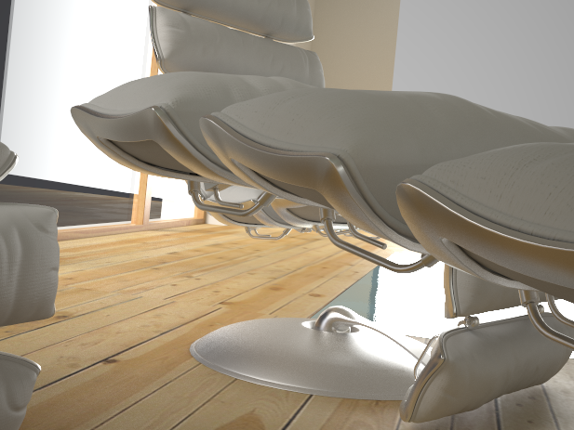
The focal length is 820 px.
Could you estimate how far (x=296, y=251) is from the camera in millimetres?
3934

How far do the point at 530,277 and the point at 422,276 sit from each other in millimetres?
3066

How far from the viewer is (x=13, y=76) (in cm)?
292

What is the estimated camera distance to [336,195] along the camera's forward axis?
42cm

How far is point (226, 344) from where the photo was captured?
5.11 ft

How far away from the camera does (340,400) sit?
137cm

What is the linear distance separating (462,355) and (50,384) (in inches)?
24.9

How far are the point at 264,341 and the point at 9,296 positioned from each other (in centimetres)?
80

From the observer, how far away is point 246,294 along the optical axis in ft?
7.92

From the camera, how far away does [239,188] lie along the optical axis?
147 centimetres

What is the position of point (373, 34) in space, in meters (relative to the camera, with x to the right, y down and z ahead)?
(0.74, -1.55, 7.03)

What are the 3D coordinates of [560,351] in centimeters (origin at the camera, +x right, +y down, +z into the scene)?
(50, 25, 153)

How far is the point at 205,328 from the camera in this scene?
1859 millimetres

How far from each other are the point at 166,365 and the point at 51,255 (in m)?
0.67

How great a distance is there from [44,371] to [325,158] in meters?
1.08

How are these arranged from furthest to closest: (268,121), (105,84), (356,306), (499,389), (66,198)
(105,84), (66,198), (356,306), (499,389), (268,121)

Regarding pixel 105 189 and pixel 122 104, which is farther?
pixel 105 189

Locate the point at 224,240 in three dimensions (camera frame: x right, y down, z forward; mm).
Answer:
(-313, 125, 4150)

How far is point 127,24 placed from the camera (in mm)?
3808

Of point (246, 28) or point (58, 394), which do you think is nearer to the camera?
point (58, 394)

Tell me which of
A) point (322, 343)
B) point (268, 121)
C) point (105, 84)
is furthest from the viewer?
point (105, 84)

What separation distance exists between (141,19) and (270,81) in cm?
352
